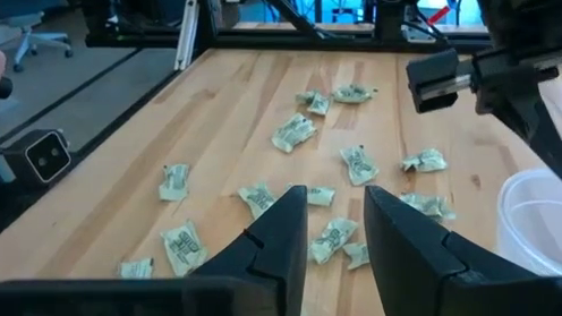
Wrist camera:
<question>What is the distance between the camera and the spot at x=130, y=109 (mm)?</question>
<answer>The range from the camera to the spot at x=130, y=109 is 553 mm.</answer>
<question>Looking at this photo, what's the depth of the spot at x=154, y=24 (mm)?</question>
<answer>From the viewpoint of this photo, the spot at x=154, y=24 is 822 mm away.</answer>
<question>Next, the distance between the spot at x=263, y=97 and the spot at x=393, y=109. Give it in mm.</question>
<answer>In the real scene, the spot at x=263, y=97 and the spot at x=393, y=109 are separated by 191 mm, point to point.</answer>
